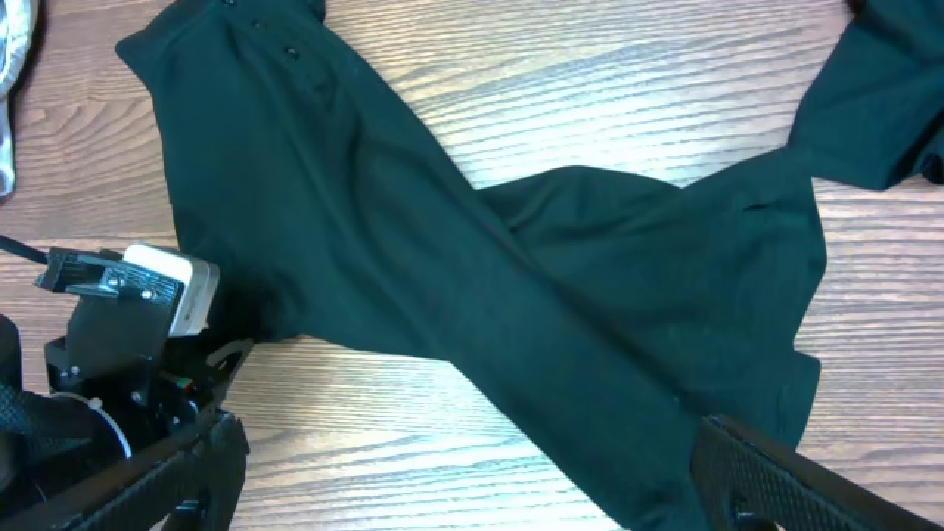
forward reach from the jaw tips to the fabric at (x=605, y=288)	23.1 centimetres.
the fabric at (x=605, y=288) left/right of gripper	Right.
